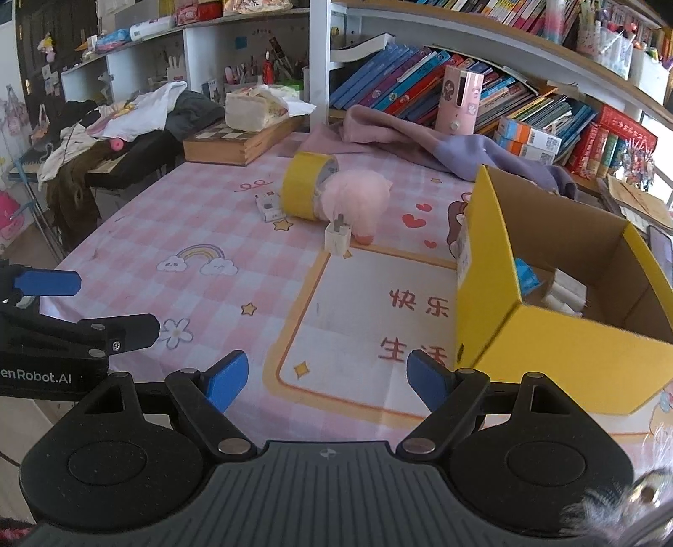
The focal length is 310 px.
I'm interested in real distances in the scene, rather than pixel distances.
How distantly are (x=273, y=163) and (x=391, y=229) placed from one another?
26.8 cm

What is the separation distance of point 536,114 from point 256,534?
80.6 centimetres

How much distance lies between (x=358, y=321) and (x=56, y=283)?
26.1 cm

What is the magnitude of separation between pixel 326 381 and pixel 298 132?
24.49 inches

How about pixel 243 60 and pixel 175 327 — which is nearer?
pixel 175 327

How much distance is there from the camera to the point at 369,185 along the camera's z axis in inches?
13.56

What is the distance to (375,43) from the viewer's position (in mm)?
523

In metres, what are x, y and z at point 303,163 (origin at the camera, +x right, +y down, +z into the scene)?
(-0.026, -0.141, 0.365)

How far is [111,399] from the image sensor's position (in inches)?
2.60

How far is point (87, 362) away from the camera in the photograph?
8.4 cm

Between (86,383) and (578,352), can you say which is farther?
(578,352)

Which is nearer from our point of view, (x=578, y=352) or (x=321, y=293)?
(x=578, y=352)

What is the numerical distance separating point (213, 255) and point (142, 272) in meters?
0.093

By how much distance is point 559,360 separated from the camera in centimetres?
17.4

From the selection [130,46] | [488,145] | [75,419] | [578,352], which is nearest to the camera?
[75,419]

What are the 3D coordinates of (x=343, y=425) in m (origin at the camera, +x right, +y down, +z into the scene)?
(0.014, 0.111, 0.223)

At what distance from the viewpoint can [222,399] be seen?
97 millimetres

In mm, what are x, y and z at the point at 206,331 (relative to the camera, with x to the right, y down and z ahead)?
(-112, 49, 281)

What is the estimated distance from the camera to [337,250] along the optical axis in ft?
1.179

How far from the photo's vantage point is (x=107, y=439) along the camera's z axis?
0.161 ft

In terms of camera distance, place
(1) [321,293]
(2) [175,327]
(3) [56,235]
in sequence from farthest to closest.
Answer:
(3) [56,235], (1) [321,293], (2) [175,327]

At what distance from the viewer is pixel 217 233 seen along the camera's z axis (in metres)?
0.388

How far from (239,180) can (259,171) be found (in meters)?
0.044
